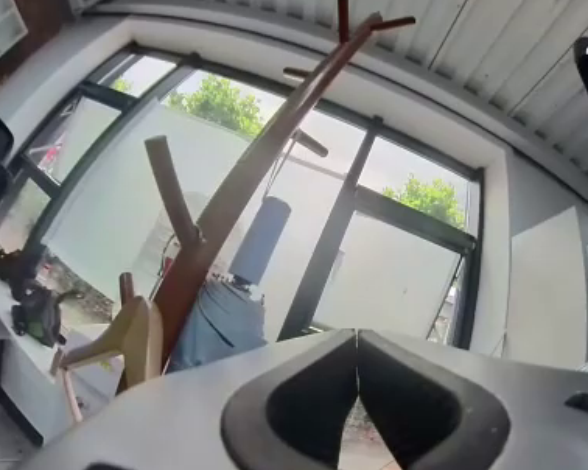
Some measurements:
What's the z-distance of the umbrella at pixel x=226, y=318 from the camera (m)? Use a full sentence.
The camera is separated from the umbrella at pixel x=226, y=318 by 0.185 m.
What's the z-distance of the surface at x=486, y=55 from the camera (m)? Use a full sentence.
The camera is separated from the surface at x=486, y=55 by 0.941 m.
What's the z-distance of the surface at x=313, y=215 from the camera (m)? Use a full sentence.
The camera is separated from the surface at x=313, y=215 by 1.363 m.
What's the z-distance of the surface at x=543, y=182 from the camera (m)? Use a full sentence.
The camera is separated from the surface at x=543, y=182 by 1.117 m.
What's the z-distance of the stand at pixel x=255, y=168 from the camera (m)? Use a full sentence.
The camera is separated from the stand at pixel x=255, y=168 by 0.236 m.
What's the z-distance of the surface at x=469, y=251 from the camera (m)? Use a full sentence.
The camera is separated from the surface at x=469, y=251 by 1.210 m.
